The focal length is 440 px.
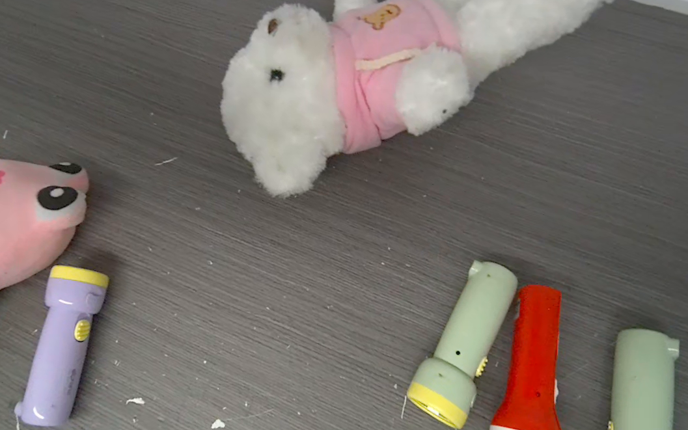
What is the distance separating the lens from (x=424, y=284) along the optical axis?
37.6 centimetres

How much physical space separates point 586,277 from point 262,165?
28.1cm

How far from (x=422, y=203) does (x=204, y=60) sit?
275 mm

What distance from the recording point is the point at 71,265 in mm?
405

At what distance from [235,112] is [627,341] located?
34.4 cm

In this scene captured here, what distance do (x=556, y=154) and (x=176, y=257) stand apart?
14.20 inches

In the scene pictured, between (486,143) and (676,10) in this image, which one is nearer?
(486,143)

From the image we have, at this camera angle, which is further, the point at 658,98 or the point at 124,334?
the point at 658,98

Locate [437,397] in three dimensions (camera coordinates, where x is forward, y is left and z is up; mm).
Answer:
(301, -65, -120)

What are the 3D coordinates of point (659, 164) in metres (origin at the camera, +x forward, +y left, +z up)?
(0.402, -0.278, 0.039)

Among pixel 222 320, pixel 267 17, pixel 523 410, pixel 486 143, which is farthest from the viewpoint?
pixel 486 143

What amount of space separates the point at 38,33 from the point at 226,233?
0.340m

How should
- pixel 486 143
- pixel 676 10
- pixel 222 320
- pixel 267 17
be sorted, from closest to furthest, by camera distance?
pixel 267 17 < pixel 222 320 < pixel 486 143 < pixel 676 10

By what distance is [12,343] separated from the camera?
0.382 metres

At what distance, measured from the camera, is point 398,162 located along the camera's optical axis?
1.373 ft

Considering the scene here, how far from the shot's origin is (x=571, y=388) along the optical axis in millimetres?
340

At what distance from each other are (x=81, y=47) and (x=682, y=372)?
2.126 feet

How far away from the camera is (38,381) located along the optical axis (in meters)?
0.334

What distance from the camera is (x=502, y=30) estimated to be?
1.119 ft

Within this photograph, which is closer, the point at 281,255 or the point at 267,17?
the point at 267,17

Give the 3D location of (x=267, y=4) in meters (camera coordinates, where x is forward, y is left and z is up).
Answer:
(0.501, 0.087, 0.215)

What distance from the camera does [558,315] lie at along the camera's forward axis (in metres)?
0.327

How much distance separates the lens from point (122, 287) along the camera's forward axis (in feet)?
1.291
